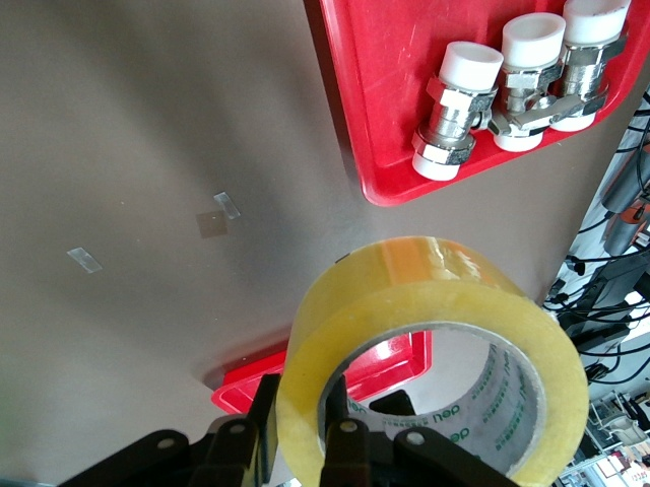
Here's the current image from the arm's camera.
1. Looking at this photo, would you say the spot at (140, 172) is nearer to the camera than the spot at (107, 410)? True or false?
True
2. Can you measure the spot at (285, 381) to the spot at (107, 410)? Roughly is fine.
22 in
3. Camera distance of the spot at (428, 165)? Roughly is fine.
13 in
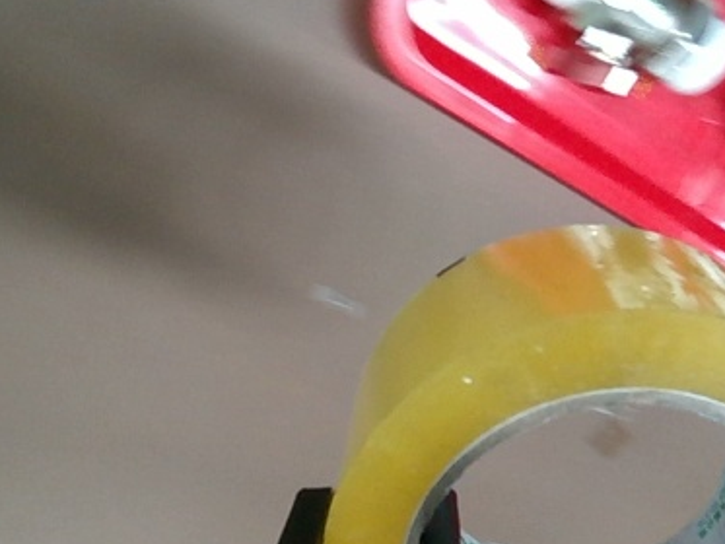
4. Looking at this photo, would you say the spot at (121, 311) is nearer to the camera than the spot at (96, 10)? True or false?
False
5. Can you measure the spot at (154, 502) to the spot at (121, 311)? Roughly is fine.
5 in
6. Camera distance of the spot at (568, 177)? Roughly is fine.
15 in
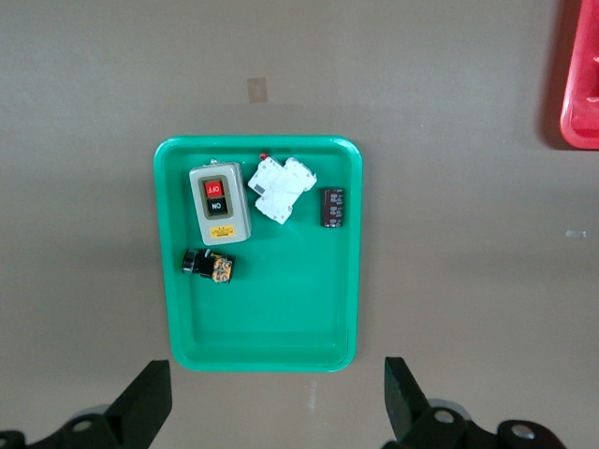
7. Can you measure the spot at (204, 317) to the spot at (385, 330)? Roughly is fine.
11 in
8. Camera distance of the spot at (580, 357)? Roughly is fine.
22 in
